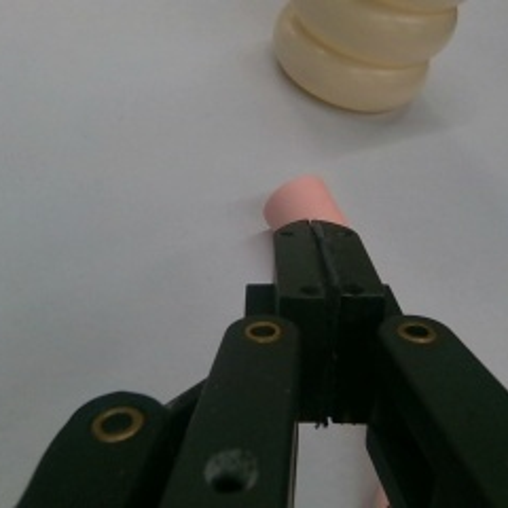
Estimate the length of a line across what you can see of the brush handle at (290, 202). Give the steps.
Real size ~ 3.0 cm
Edges: (264, 204), (332, 200)
Apparent size = sqrt((332 - 264)**2 + (204 - 200)**2) = 68 px
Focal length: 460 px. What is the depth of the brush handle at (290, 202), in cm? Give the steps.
Distance from the camera = focal length * real size / apparent size = 460 * 3.0 / 68 = 20.3 cm
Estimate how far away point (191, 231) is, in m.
0.206
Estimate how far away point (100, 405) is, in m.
0.061
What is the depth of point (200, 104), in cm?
26.1
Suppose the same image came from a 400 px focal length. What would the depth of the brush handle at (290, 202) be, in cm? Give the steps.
Distance from the camera = focal length * real size / apparent size = 400 * 3.0 / 68 = 17.6 cm
